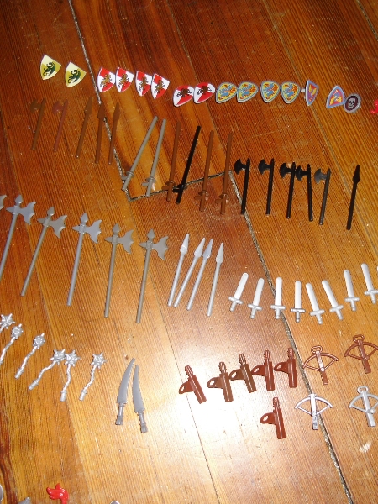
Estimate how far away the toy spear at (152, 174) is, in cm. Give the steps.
Edges: (166, 120), (145, 187)
Physical size ~ 5.5 cm
Size in pixels = sqrt((166 - 145)**2 + (187 - 120)**2) = 70 px
Focal length ~ 520 px
Depth = focal length * physical size / size in pixels = 520 * 5.5 / 70 = 40.9 cm
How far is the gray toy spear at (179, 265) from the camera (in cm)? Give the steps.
Edges: (188, 233), (167, 306)
Physical size ~ 5.6 cm
Size in pixels = sqrt((188 - 167)**2 + (306 - 233)**2) = 76 px
Depth = focal length * physical size / size in pixels = 520 * 5.6 / 76 = 38.3 cm
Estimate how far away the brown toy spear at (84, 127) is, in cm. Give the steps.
Edges: (90, 97), (78, 157)
Physical size ~ 5.1 cm
Size in pixels = sqrt((90 - 78)**2 + (157 - 97)**2) = 61 px
Depth = focal length * physical size / size in pixels = 520 * 5.1 / 61 = 43.5 cm
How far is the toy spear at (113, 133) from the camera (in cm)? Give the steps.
Edges: (118, 103), (109, 164)
Physical size ~ 5.1 cm
Size in pixels = sqrt((118 - 109)**2 + (164 - 103)**2) = 62 px
Depth = focal length * physical size / size in pixels = 520 * 5.1 / 62 = 42.8 cm
